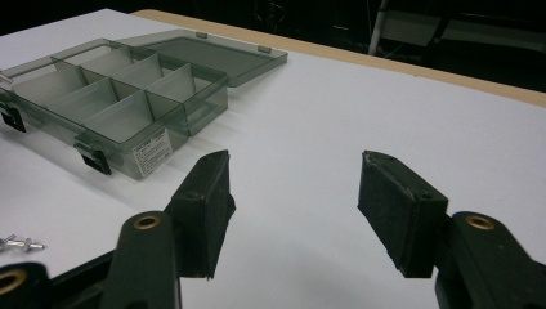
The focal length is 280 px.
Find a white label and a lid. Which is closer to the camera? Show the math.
White label: pixel (152, 152), depth ≈ 22.5 cm
Lid: pixel (240, 58), depth ≈ 39.6 cm
Depths: 22.5 < 39.6
Answer: white label
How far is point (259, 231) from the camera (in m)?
0.196
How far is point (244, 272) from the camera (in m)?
0.174
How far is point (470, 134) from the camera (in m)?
0.279
